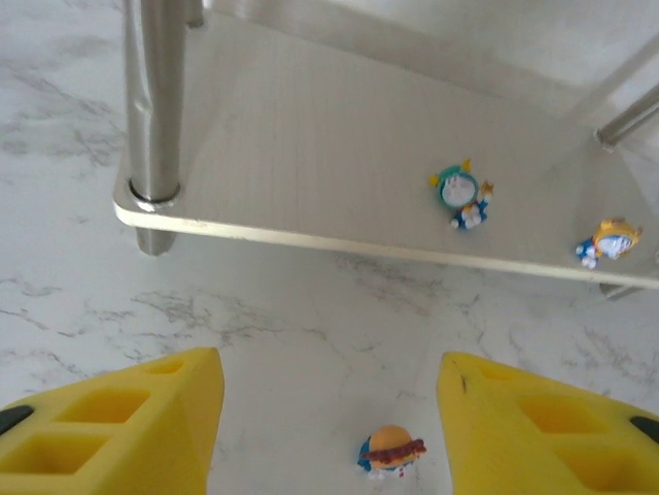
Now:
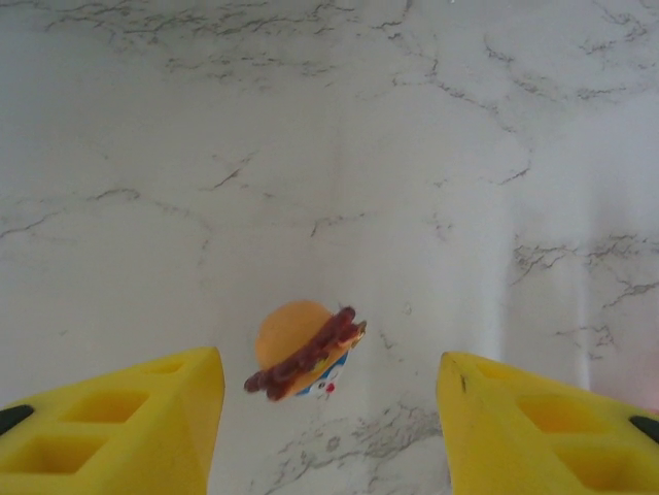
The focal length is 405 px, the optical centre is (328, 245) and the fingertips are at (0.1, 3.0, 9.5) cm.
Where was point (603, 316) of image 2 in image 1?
out of view
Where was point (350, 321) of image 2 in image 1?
[421, 445]
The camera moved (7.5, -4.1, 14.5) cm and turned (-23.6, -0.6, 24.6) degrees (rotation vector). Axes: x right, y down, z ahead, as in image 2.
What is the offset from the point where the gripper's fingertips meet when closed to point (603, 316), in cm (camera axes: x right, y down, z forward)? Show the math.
Match in image 1: out of view, so can't triangulate
Depth by eye ≈ 17.7 cm
Right of the camera ≈ 12.2 cm
Down from the camera ≈ 3.1 cm
From the fingertips = (right, down, depth) - fingertips = (12.2, 3.1, 17.7) - (0.1, 3.0, 9.5) = (12.1, 0.1, 8.2) cm
Would the fingertips close on that exact spot? no
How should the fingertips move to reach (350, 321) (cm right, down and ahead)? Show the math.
Match in image 1: (421, 445)
Lens distortion: small
Without the rotation = (421, 445) rotated by (23.6, 0.6, -24.6) degrees = (452, 218)
Parallax in y = 218 - 321 = -103 px
Pixels from centre = 218 - 245 = -27 px
Depth = (focal length × move down - pixels from centre × move ahead) / parallax = (405 × (-4.1) - (-27) × 14.5) / (-103) = (-1660.5 - (-391.5)) / (-103) = -1269 / (-103) = 12.3 cm
Right of the camera = (x - centre x) × depth / focal length = (350 - 328) × 12.3 / 405 = 0.7 cm
Down from the camera = (y - centre y) × depth / focal length = (321 - 245) × 12.3 / 405 = 2.3 cm
From the fingertips = (right, down, depth) - fingertips = (0.7, 2.3, 12.3) - (0.1, 3.0, 9.5) = (0.6, -0.7, 2.8) cm
Would the fingertips close on that exact spot? no
